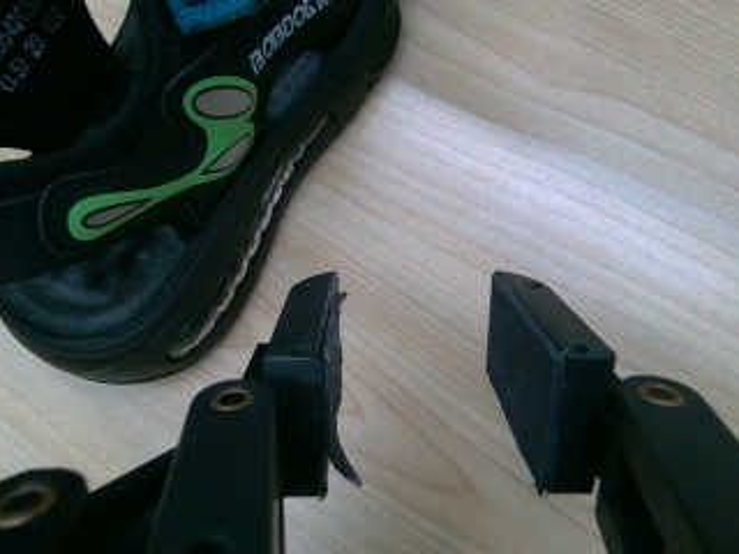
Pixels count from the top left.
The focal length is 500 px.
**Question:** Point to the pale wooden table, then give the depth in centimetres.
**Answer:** 633,174, 15.6 centimeters

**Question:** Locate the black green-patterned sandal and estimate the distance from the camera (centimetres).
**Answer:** 148,195, 11.0 centimeters

